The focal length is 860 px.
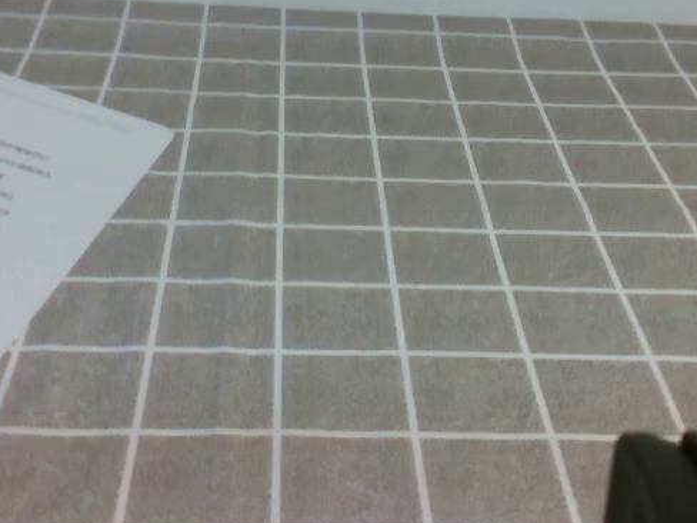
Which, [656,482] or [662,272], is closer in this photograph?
[656,482]

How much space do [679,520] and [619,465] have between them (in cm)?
2.2

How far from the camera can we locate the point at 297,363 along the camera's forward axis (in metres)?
0.325

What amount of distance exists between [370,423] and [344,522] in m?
0.041

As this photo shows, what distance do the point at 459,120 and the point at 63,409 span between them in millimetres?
263

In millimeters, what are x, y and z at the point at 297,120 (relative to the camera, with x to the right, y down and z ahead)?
(-27, -74, 454)

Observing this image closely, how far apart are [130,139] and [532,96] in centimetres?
22.3

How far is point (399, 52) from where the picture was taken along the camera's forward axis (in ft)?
1.708

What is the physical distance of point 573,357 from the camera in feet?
1.119

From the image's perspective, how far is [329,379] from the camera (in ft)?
1.054

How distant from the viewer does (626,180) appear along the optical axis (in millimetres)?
436

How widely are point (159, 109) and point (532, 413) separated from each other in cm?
25.1

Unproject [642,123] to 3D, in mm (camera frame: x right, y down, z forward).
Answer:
(160, -75, 479)

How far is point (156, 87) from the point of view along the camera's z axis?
1.529ft

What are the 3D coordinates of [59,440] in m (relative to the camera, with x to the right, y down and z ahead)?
(-0.097, 0.060, 0.289)

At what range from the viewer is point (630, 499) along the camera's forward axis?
108 millimetres

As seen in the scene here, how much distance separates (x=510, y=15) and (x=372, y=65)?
0.115m

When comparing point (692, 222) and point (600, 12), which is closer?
point (692, 222)

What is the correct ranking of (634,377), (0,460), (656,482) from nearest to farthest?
(656,482) → (0,460) → (634,377)

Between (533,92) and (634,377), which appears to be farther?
(533,92)

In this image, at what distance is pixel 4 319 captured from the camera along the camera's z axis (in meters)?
0.328

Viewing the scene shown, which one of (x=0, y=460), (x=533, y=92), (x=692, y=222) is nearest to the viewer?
(x=0, y=460)

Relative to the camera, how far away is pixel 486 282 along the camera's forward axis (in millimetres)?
370
